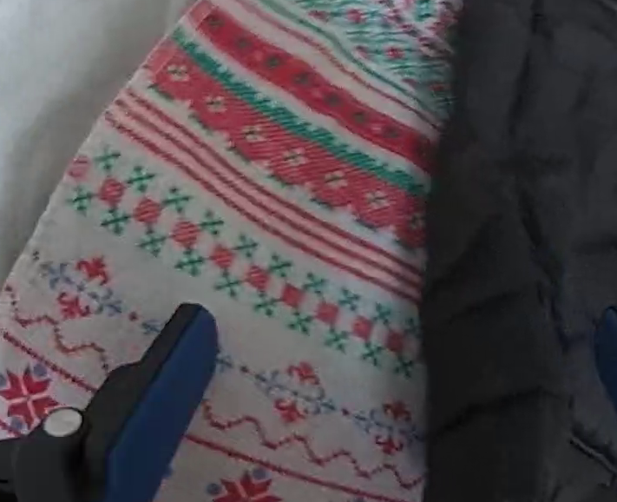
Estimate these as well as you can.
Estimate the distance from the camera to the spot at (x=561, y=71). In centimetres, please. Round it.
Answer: 17 centimeters
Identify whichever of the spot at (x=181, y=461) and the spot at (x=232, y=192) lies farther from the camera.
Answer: the spot at (x=232, y=192)
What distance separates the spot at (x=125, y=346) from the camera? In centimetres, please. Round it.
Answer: 12 centimeters
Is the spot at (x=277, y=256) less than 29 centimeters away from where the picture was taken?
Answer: yep
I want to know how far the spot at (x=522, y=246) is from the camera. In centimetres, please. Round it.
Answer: 14 centimeters
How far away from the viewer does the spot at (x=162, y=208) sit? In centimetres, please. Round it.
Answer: 13 centimeters
